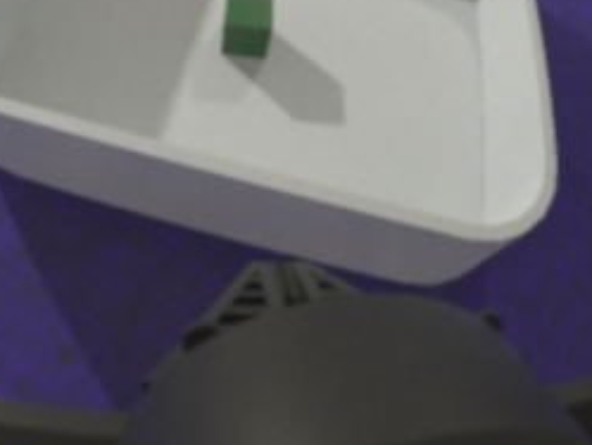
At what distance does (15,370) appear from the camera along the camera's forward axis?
0.209 m

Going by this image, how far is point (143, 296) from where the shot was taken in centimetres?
23.4

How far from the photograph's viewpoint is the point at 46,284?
0.226 meters

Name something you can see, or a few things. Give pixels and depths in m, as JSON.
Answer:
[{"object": "cube", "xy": [248, 24], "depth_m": 0.266}, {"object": "bin", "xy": [343, 72], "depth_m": 0.298}]

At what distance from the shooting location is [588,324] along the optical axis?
275 millimetres

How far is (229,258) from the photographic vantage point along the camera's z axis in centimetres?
24.9
